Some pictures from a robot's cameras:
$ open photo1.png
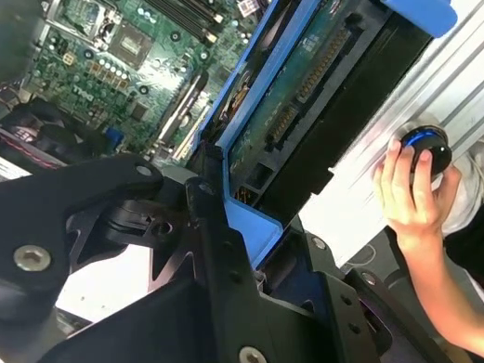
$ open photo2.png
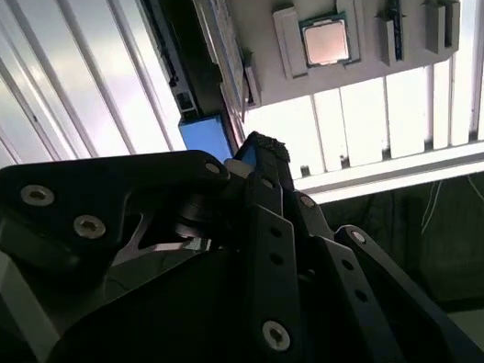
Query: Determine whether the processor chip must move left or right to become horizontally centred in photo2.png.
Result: left
